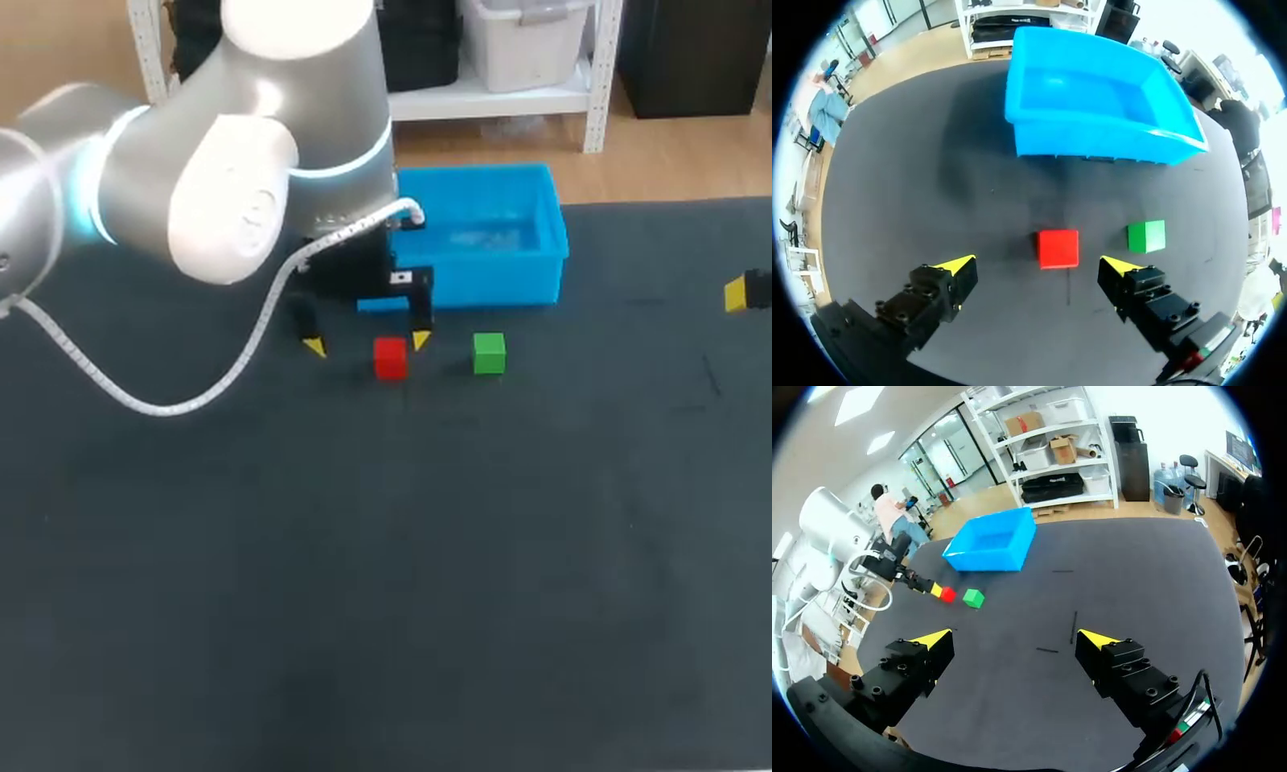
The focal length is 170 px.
### Depth to point (x=1041, y=70), please.
(1) 38.5 cm
(2) 18.8 cm
(2) 18.8 cm

### Depth to point (x=1151, y=228), please.
(1) 23.7 cm
(2) 13.2 cm
(2) 13.2 cm

### Depth to the matte desk at (x=918, y=201), please.
(1) 7.7 cm
(2) 4.0 cm
(3) 14.9 cm
(3) 14.9 cm

### Depth to the table at (x=893, y=201), please.
(1) 14.4 cm
(2) 68.8 cm
(3) 31.5 cm
(1) 14.4 cm

### Depth to the red cube at (x=1058, y=248), please.
(1) 12.4 cm
(2) 17.8 cm
(1) 12.4 cm

